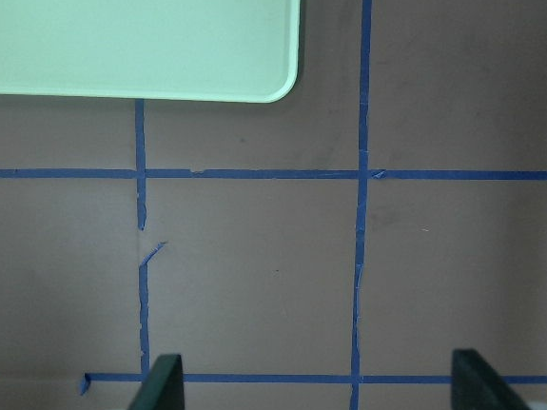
<question>If I'm looking through this camera, how far away is the spot at [403, 397]? Reply in plain English.</question>
<answer>52.1 cm, roughly.</answer>
<question>Camera-to-spot at [21, 7] range? Reply in plain English.</question>
<answer>Roughly 46.5 cm.</answer>
<question>Please tell me the depth of the spot at [533, 358] as seen from the camera. Reply in plain English.</question>
<answer>It's 51.3 cm away.</answer>
<question>i need the depth for the spot at [377, 214]
Reply in plain English.</question>
<answer>It's roughly 49.2 cm from the lens.</answer>
<question>Judging from the image, how far is the spot at [21, 7] from the spot at [377, 214]? Reply in plain English.</question>
<answer>Around 44.0 cm, point to point.</answer>
<question>does the spot at [100, 312] sit further than 100 cm away from the lens
Answer yes or no.</question>
<answer>no</answer>
